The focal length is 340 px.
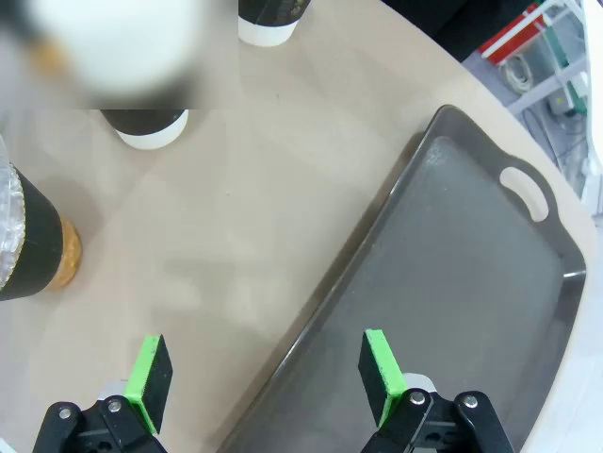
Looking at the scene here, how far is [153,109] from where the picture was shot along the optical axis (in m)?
0.179

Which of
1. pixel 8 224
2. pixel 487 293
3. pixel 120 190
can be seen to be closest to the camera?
pixel 8 224

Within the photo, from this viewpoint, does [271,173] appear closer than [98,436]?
No

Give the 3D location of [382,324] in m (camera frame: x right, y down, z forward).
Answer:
(0.065, 0.070, 0.264)

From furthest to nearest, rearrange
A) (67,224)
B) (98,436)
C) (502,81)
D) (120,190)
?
(502,81), (120,190), (67,224), (98,436)

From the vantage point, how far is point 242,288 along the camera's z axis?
244mm

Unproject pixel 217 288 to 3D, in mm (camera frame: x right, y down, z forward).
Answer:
(-61, 37, 239)

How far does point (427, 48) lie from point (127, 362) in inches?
16.65

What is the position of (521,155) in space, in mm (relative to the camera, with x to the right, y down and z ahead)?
(266, -98, 346)

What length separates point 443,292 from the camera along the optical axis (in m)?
0.284

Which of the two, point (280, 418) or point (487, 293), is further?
point (487, 293)

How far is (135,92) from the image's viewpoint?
0.151m

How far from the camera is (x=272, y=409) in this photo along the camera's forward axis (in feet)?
0.761

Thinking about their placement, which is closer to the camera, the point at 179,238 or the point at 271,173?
the point at 179,238

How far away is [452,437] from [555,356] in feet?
1.115

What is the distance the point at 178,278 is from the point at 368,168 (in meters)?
0.178

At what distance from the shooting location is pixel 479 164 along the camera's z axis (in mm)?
316

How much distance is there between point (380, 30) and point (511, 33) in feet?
5.840

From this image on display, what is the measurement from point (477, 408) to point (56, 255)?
21.3cm

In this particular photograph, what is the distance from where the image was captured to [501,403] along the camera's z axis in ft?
0.941

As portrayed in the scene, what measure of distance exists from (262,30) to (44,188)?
222mm

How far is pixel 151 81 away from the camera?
14.6cm

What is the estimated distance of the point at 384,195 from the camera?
0.934 feet
